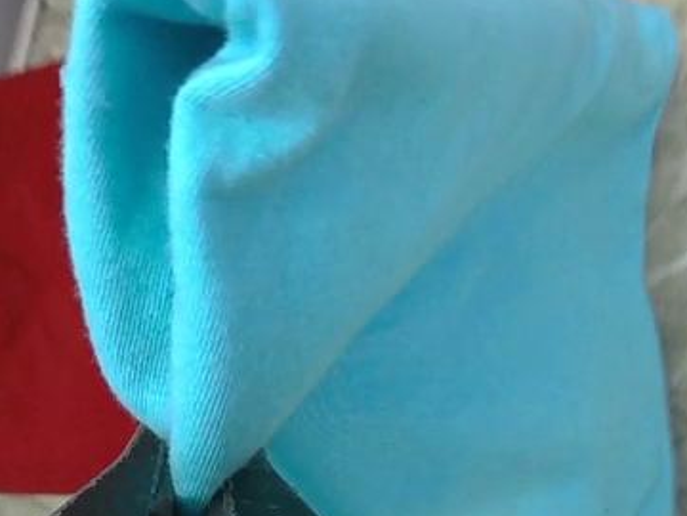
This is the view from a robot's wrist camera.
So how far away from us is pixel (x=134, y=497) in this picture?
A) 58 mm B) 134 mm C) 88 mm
C)
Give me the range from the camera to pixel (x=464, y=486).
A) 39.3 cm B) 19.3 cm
B)
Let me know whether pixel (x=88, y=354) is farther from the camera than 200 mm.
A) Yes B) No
A)
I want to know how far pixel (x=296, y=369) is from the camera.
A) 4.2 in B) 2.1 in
A)
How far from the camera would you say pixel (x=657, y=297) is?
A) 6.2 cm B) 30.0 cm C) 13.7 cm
B)
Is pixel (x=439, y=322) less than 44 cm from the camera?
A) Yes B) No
A)
